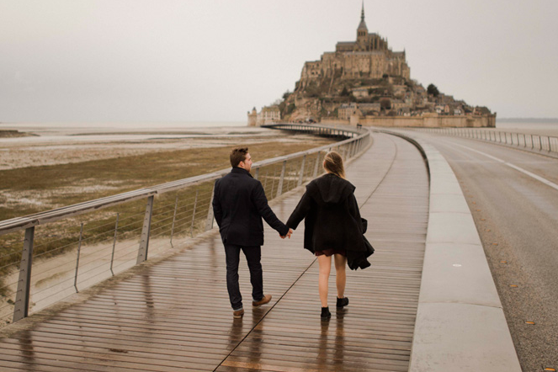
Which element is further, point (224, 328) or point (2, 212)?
point (2, 212)

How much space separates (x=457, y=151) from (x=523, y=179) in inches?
637

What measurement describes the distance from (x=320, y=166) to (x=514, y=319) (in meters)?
25.0

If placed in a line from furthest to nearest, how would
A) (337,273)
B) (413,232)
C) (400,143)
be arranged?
(400,143) > (413,232) > (337,273)

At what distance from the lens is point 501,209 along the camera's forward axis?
1188cm

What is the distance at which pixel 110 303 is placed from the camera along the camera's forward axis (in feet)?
17.9

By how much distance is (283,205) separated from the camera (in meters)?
12.2

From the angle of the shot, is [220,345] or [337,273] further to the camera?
[337,273]

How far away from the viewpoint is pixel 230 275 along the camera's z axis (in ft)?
16.4

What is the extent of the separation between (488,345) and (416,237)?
519 centimetres

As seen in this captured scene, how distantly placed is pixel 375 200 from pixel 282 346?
8802 millimetres

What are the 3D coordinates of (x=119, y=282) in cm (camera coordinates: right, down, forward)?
(-188, 114, 623)

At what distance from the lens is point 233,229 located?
502cm

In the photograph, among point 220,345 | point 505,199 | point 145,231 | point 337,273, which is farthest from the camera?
point 505,199

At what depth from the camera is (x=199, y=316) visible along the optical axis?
16.6 ft

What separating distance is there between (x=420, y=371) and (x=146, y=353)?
2.12m

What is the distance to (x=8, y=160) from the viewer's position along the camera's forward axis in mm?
44586

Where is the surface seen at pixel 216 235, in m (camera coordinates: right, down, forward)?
(-1.03, 0.82, 8.78)

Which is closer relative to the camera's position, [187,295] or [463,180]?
[187,295]

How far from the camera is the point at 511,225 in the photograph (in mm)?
9982

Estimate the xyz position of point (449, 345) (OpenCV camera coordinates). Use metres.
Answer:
(1.15, 1.07, 3.59)

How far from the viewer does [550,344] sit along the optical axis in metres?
4.48

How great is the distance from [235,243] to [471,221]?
4.60m
